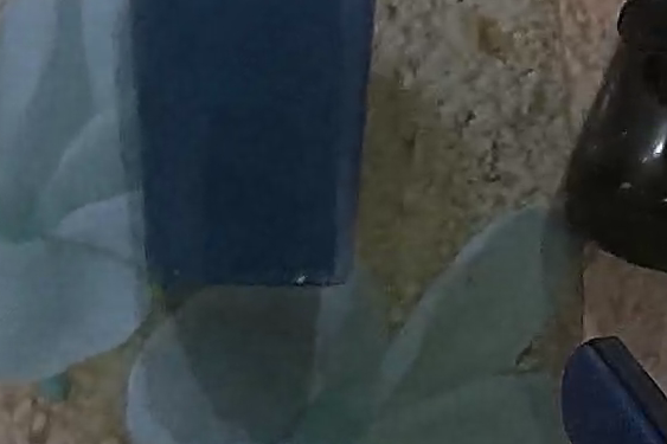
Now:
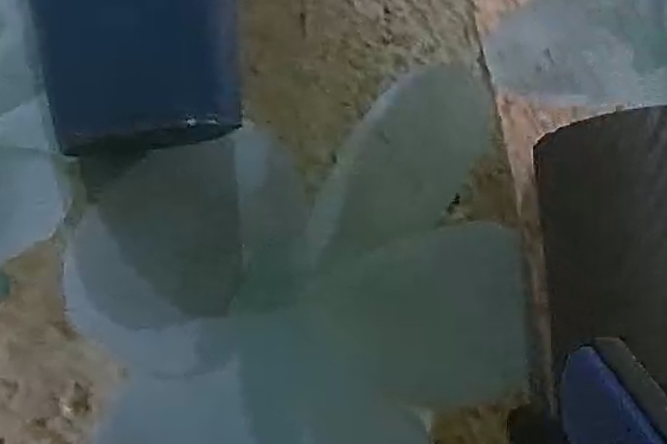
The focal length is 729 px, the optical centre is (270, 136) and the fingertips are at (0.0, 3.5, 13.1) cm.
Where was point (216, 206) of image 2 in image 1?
[295, 334]
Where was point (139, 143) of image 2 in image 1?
[238, 283]
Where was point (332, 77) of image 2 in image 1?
[431, 212]
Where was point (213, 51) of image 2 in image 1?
[336, 203]
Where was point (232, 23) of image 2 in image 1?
[359, 170]
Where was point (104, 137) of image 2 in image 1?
[206, 280]
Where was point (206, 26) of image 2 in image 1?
[332, 173]
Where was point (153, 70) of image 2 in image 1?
[269, 215]
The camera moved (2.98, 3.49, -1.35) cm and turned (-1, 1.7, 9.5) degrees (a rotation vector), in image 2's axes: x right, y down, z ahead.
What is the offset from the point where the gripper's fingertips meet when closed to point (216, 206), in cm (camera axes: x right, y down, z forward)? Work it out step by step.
Match in image 1: (295, 334)
Lens distortion: small
With the camera's turn undone = (295, 334) rotated by (1, -1.7, -9.5) degrees = (304, 315)
Shift in y = 315 - 206 = 109 px
Pixels from centre = 315 - 136 = 179 px
Depth = (focal length × move down - pixels from centre × move ahead) / shift = (729 × 3.49 - 179 × (-1.35)) / 109 = (2544.21 - (-241.65)) / 109 = 2785.86 / 109 = 25.6 cm
Right of the camera = (x - centre x) × depth / focal length = (216 - 270) × 25.6 / 729 = -1.9 cm
Down from the camera = (y - centre y) × depth / focal length = (206 - 136) × 25.6 / 729 = 2.5 cm
Offset = (right, down, depth) - fingertips = (-1.9, 2.5, 25.6) - (0.0, 3.5, 13.1) = (-1.9, -1.0, 12.5) cm
Between the fingers? no
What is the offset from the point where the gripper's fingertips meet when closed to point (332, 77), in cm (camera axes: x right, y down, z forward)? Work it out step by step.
Match in image 1: (431, 212)
Lens distortion: small
With the camera's turn undone = (431, 212) rotated by (1, -1.7, -9.5) degrees = (418, 173)
Shift in y = 173 - 77 = 96 px
Pixels from centre = 173 - 136 = 37 px
Depth = (focal length × move down - pixels from centre × move ahead) / shift = (729 × 3.49 - 37 × (-1.35)) / 96 = (2544.21 - (-49.95)) / 96 = 2594.16 / 96 = 27.0 cm
Right of the camera = (x - centre x) × depth / focal length = (332 - 270) × 27.0 / 729 = 2.3 cm
Down from the camera = (y - centre y) × depth / focal length = (77 - 136) × 27.0 / 729 = -2.2 cm
Offset = (right, down, depth) - fingertips = (2.3, -2.2, 27.0) - (0.0, 3.5, 13.1) = (2.3, -5.7, 13.9) cm
Between the fingers? no
